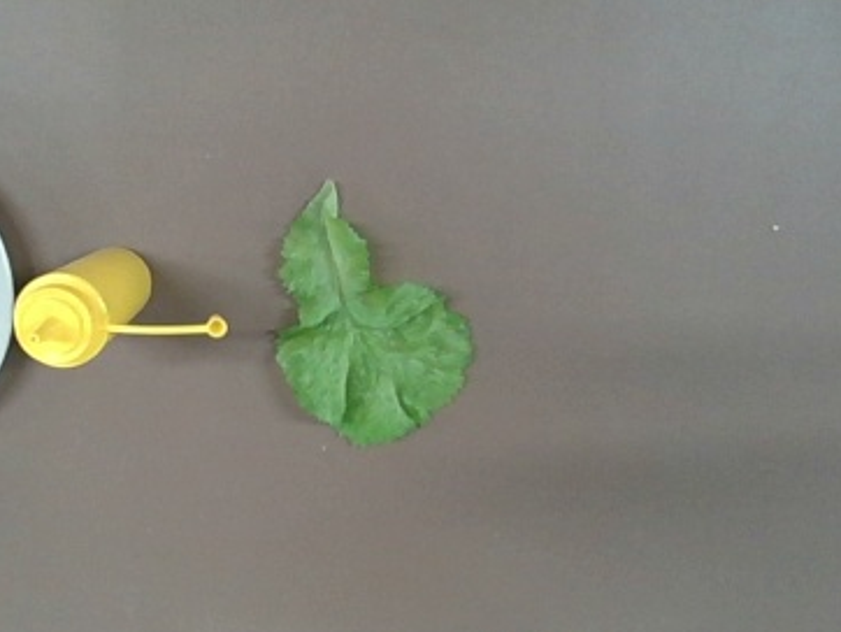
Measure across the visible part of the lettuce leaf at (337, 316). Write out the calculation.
True size: about 14.5 cm
Opposite edges: (279, 257), (434, 414)
Size in pixels = sqrt((434 - 279)^2 + (414 - 257)^2) = 221 px
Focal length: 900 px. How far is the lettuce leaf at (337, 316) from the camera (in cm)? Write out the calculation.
Depth = focal length * true size / size in pixels = 900 * 14.5 / 221 = 59.0 cm
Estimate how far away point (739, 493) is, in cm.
60.8
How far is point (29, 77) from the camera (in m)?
0.554
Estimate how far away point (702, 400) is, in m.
0.595
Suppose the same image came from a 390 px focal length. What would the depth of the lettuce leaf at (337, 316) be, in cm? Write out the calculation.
Depth = focal length * true size / size in pixels = 390 * 14.5 / 221 = 25.6 cm
